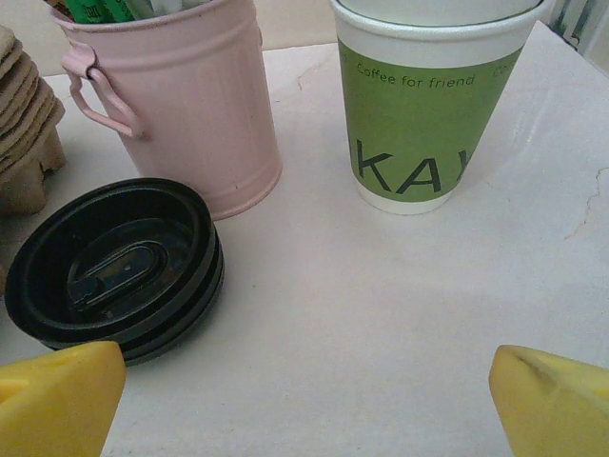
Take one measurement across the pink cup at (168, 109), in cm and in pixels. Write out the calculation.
Physical size ~ 8.9 cm
Endpoints: (96, 121), (268, 93)
Size in the image = sqrt((268 - 96)**2 + (121 - 93)**2) = 174 px
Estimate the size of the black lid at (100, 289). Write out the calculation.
Physical size ~ 8.6 cm
Endpoints: (46, 344), (196, 194)
Size in the image = sqrt((196 - 46)**2 + (344 - 194)**2) = 212 px
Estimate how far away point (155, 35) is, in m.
0.146
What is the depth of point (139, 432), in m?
0.154
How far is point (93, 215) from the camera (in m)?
0.191
